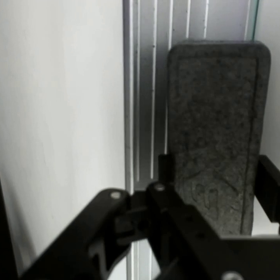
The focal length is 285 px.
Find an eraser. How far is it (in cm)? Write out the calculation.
Location: (215, 116)
Edge pixels: (167, 136), (261, 139)
Size in pixels = √((261 - 167)² + (139 - 136)²) = 94 px
Physical size ≈ 4.7 cm
Depth = focal length · physical size / size in pixels = 285 · 4.7 / 94 = 14.2 cm
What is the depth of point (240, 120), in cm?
13.9
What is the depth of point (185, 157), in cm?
14.6
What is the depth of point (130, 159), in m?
0.164
